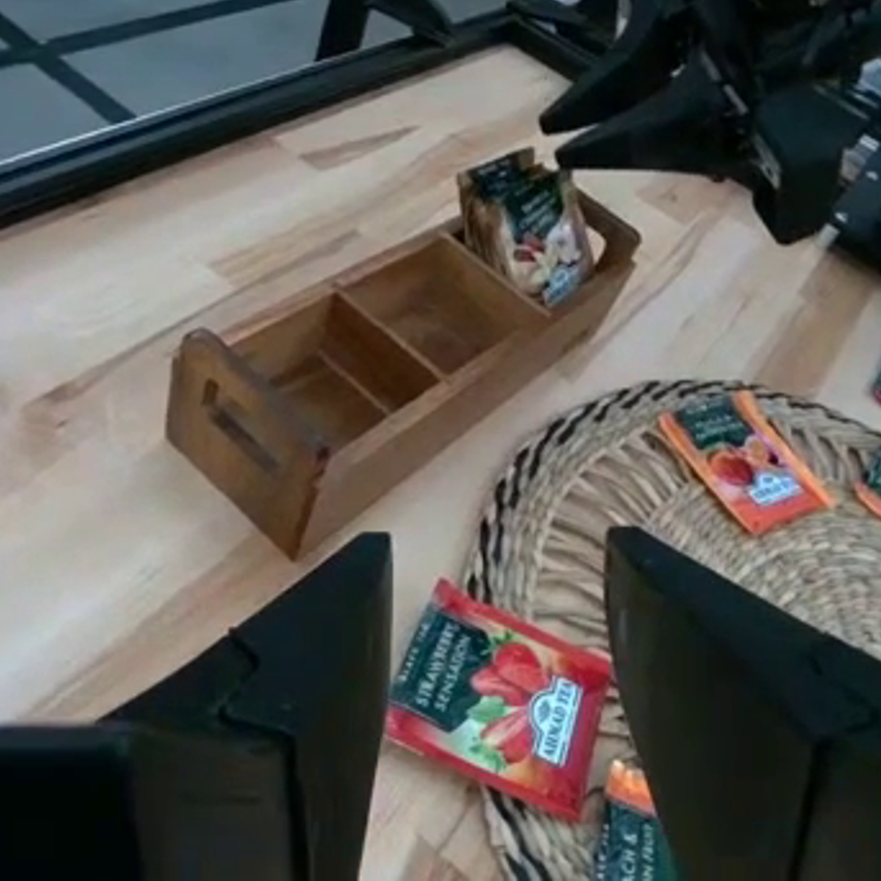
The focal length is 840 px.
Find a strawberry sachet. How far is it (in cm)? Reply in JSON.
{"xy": [494, 689], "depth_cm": 29.3}
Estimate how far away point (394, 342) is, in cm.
35.1
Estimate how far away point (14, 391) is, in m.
0.329
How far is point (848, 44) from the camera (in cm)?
35.9
